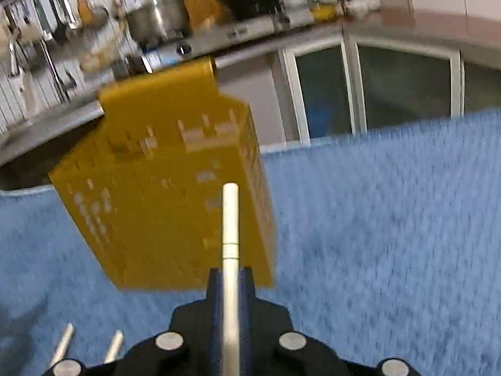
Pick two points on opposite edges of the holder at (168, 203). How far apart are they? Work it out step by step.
Physical span ≈ 18.6 cm
Edges: (134, 77), (183, 290)
Apparent span = √((183 − 134)² + (290 − 77)²) = 219 px
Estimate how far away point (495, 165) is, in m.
0.288
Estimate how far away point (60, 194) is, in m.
0.237
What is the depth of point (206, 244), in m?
0.241
